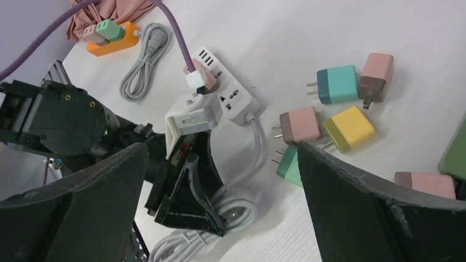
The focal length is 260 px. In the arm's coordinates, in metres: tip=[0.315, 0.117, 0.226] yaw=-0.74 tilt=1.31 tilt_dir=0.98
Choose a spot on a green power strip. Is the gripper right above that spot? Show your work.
Green power strip: pixel (461, 164)
Spot straight below the gripper: (307, 187)
Error right in the picture ≈ 0.147 m
Error up in the picture ≈ 0.008 m
Picture right, in the arm's axes = (cos(yaw), sin(yaw)) = (cos(-0.74), sin(-0.74)) = (0.738, -0.674)
Picture up, in the arm's axes = (-sin(yaw), cos(yaw)) = (0.674, 0.738)
Move = error right * picture right + error up * picture up = 0.147 * (0.738, -0.674) + 0.008 * (0.674, 0.738) = (0.114, -0.093) m
New position = tip + move = (0.315, 0.117) + (0.114, -0.093) = (0.429, 0.024) m
Length of the move = sqrt(0.114^2 + (-0.093)^2) = 0.147 m
Lined up (within 0.02 m)? 0.147 >= 0.02, so no
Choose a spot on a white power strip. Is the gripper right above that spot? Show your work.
White power strip: pixel (240, 104)
Spot straight below the gripper: (307, 187)
Error right in the picture ≈ -0.076 m
Error up in the picture ≈ 0.119 m
Picture right, in the arm's axes = (cos(yaw), sin(yaw)) = (cos(-0.74), sin(-0.74)) = (0.738, -0.674)
Picture up, in the arm's axes = (-sin(yaw), cos(yaw)) = (0.674, 0.738)
Move = error right * picture right + error up * picture up = -0.076 * (0.738, -0.674) + 0.119 * (0.674, 0.738) = (0.024, 0.139) m
New position = tip + move = (0.315, 0.117) + (0.024, 0.139) = (0.339, 0.256) m
Length of the move = sqrt(0.024^2 + 0.139^2) = 0.141 m
Lined up (within 0.02 m)? 0.141 >= 0.02, so no
